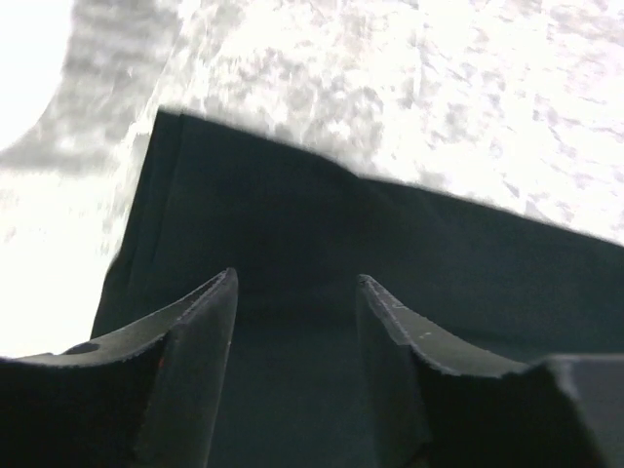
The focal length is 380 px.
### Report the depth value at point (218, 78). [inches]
I'd say 7.8 inches.

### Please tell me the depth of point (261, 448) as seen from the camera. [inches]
I'd estimate 9.9 inches.

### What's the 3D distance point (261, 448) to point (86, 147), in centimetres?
It comes to 21.0 centimetres.

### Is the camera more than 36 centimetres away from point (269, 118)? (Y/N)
N

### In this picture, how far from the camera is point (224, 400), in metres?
About 0.234 metres.

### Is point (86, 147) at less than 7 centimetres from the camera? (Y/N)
N

